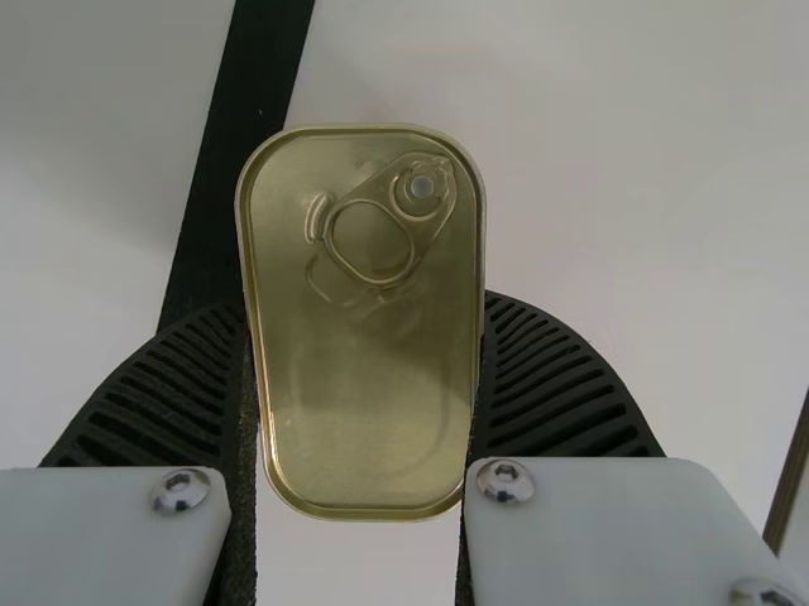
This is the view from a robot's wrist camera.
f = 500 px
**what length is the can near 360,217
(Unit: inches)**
3.4 inches.

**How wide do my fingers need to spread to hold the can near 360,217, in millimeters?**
49 millimeters.

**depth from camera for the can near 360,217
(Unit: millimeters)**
102 millimeters.

